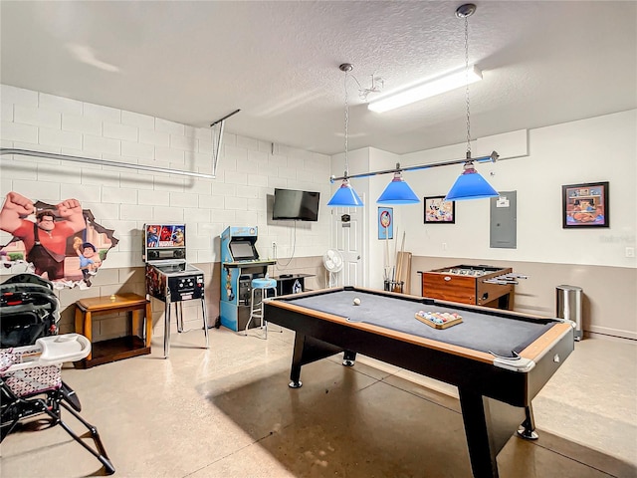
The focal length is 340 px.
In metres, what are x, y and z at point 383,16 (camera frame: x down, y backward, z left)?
(-1.60, -2.46, -0.47)

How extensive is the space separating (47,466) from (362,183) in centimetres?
544

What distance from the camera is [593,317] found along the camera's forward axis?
15.4 feet

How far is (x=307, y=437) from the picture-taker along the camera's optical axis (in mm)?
2453

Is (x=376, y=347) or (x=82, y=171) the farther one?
(x=82, y=171)

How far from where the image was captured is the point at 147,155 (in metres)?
4.61

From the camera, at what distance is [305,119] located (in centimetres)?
468

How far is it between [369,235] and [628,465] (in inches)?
174

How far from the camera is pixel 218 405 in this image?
2.90m

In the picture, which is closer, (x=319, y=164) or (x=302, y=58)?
(x=302, y=58)

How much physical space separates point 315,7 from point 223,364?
3.46 meters

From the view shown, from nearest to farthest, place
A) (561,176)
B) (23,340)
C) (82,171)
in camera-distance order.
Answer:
1. (23,340)
2. (82,171)
3. (561,176)

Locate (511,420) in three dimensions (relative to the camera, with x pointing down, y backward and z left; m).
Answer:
(1.16, -2.19, -1.23)

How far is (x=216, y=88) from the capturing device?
3682 millimetres

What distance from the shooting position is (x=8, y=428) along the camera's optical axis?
7.40 feet

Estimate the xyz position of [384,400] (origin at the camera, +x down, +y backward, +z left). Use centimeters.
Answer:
(141, -298, -58)

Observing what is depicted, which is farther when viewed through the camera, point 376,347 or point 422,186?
point 422,186

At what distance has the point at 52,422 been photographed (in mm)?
2664

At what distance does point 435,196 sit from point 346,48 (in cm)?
408

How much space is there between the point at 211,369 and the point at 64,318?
6.23 feet

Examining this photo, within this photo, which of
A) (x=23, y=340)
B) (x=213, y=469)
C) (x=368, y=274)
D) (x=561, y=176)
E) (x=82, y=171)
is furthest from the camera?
(x=368, y=274)

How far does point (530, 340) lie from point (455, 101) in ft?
9.87

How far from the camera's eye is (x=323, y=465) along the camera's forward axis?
2164 millimetres
